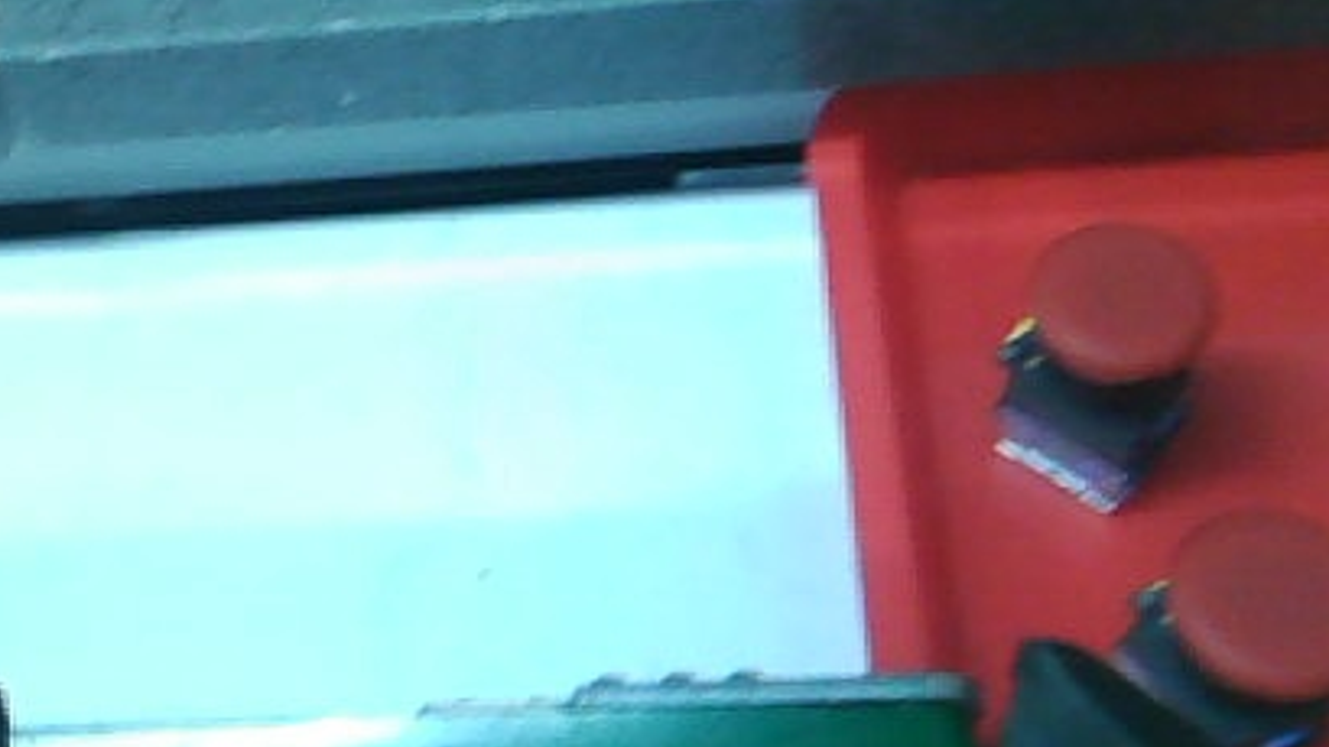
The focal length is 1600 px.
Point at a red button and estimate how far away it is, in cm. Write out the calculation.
Position in the image: (1272, 599)
Edge pixels: (1273, 511), (1273, 699)
Apparent span = 699 − 511 = 188 px
Real span ≈ 3.6 cm
Distance from the camera = focal length × real span / apparent span = 1600 × 3.6 / 188 = 30.6 cm
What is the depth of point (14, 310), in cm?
48.4
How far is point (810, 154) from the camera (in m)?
0.43
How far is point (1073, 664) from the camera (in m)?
0.11
